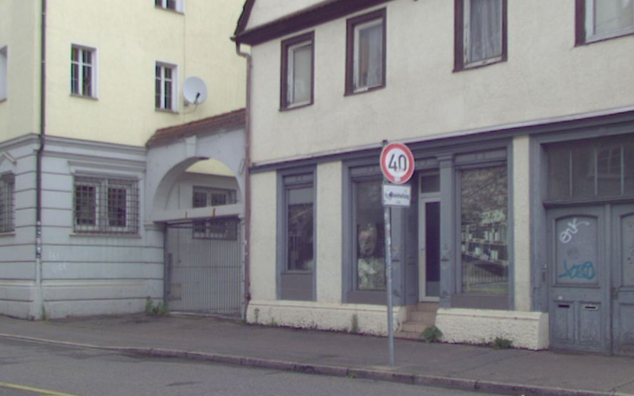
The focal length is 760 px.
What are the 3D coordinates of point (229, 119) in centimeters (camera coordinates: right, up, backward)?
(-215, 186, -1879)

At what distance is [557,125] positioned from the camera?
40.8 feet

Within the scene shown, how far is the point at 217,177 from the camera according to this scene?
2265cm

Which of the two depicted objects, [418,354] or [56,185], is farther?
[56,185]

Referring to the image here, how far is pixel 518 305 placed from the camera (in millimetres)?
12762

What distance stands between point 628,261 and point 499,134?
9.62 feet

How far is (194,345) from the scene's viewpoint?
13567mm

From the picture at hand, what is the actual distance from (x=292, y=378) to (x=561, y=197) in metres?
5.97

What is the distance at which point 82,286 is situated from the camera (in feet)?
63.6

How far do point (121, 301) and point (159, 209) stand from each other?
106 inches

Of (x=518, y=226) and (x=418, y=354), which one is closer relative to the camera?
(x=418, y=354)

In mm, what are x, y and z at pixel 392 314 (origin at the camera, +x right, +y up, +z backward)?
(1432, -2174, -14476)

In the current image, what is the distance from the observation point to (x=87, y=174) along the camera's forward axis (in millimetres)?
19814

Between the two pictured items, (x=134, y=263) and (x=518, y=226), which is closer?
(x=518, y=226)

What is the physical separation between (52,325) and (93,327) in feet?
4.59

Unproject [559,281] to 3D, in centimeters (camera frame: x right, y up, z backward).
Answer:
(397, -134, -1253)

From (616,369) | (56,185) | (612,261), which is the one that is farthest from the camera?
(56,185)

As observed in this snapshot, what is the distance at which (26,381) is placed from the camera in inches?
369

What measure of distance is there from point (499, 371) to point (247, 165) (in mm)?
9115

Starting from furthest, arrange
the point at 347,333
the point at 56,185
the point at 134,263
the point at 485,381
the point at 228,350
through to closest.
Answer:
the point at 134,263 > the point at 56,185 > the point at 347,333 > the point at 228,350 > the point at 485,381

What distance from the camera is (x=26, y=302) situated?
18.6 metres

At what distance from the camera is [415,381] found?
10.1 meters

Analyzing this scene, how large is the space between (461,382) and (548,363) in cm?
203
